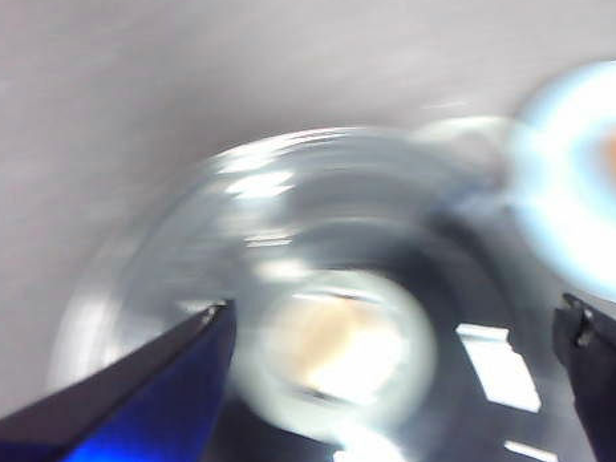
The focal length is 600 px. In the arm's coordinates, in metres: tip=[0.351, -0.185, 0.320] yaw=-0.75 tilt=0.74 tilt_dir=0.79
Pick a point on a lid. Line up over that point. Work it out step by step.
Lid: pixel (336, 275)
Going straight down, the gripper lands at: (390, 376)
Error right in the picture ≈ -0.023 m
Error up in the picture ≈ 0.041 m
Picture right, in the arm's axes = (cos(yaw), sin(yaw)) = (cos(-0.75), sin(-0.75)) = (0.732, -0.682)
Picture up, in the arm's axes = (-sin(yaw), cos(yaw)) = (0.682, 0.732)
Move = error right · picture right + error up · picture up = -0.023 · (0.732, -0.682) + 0.041 · (0.682, 0.732) = (0.011, 0.046) m
Goal = tip + move = (0.351, -0.185) + (0.011, 0.046) = (0.362, -0.139) m
Distance to move = √(0.011² + 0.046²) = 0.047 m
Lined up already (within 0.02 m)? 0.047 ≥ 0.02, so no
